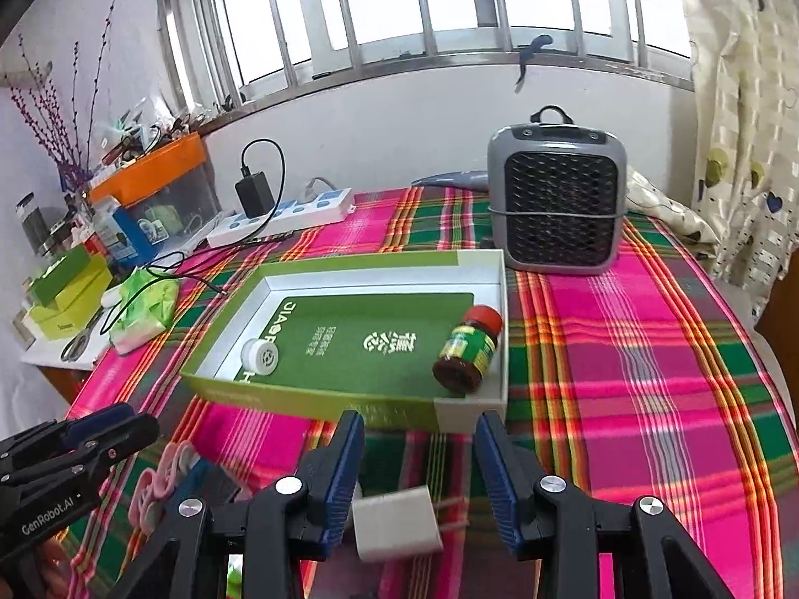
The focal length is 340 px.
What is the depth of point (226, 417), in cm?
22.4
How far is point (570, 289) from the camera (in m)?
0.27
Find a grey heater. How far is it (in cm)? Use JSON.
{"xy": [557, 203], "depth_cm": 23.4}
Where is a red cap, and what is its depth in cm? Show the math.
Location: (483, 318)
Edge pixels: (469, 309), (502, 327)
Apparent size = sqrt((502 - 469)^2 + (327 - 309)^2) = 38 px
Real size ≈ 2.5 cm
Depth = focal length * real size / apparent size = 340 * 2.5 / 38 = 22.4 cm
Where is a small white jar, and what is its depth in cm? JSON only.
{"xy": [262, 355], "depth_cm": 23.7}
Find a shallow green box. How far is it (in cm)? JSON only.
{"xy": [320, 401], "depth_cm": 19.2}
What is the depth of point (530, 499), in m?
0.07
